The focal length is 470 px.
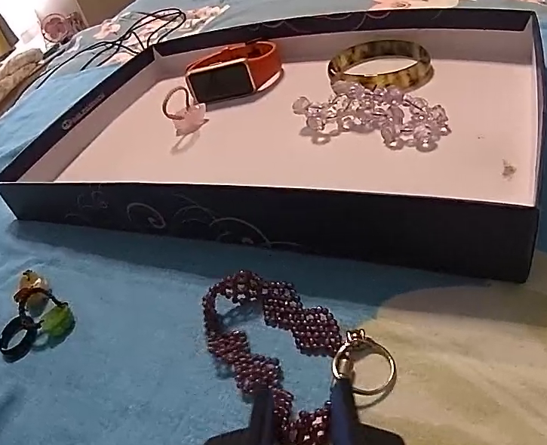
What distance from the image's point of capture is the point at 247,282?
6.42 inches

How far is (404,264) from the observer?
15.2 cm

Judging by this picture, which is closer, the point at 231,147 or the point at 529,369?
the point at 529,369

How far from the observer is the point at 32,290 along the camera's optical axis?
19.9 cm

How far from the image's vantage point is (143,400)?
14.5cm

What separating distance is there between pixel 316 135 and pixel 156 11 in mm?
1073

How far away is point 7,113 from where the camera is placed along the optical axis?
51.4cm

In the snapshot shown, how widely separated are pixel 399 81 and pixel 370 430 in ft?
0.659

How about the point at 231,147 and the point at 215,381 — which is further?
the point at 231,147

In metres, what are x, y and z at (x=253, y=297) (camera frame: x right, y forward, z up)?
(-0.007, 0.161, -0.026)

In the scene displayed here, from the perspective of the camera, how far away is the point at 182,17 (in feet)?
3.283

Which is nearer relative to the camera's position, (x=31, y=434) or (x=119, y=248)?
(x=31, y=434)

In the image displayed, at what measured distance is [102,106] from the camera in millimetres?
335

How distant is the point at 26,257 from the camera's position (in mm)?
238

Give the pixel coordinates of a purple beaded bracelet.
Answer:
(271,332)

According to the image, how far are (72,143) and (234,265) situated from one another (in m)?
0.202

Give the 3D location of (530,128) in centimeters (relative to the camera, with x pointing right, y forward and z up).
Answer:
(11.8, 19.0, 4.7)

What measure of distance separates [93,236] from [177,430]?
0.129 m
